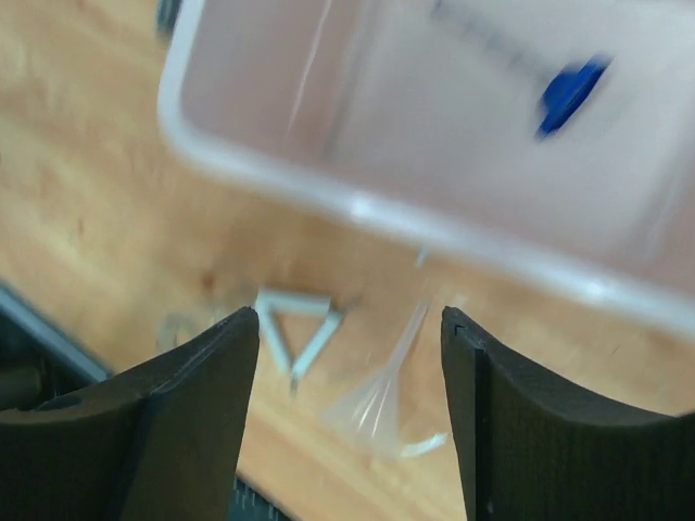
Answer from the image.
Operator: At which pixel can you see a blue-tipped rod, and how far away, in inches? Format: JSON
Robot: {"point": [569, 91], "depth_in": 10.6}
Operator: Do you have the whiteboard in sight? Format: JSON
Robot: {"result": false}
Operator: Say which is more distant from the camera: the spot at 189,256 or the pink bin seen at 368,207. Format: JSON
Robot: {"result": "spot at 189,256"}
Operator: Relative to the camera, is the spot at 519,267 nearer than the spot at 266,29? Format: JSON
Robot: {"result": true}
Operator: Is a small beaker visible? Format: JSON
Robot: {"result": false}
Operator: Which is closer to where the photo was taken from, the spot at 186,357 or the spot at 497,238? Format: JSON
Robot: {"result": "spot at 186,357"}
